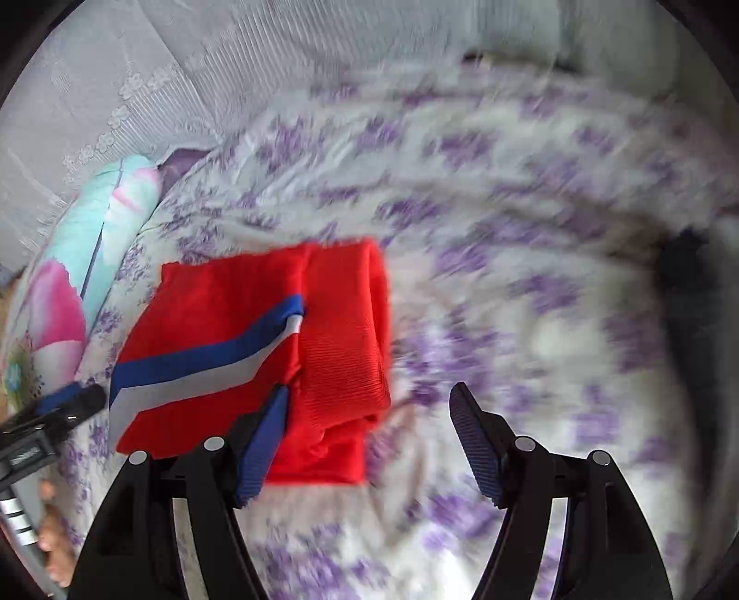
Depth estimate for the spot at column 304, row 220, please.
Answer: 0.241m
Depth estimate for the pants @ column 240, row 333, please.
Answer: 0.165m
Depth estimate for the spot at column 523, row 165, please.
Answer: 0.183m
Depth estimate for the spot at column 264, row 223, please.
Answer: 0.251m
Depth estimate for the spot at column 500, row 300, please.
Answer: 0.184m
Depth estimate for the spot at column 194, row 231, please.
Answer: 0.277m
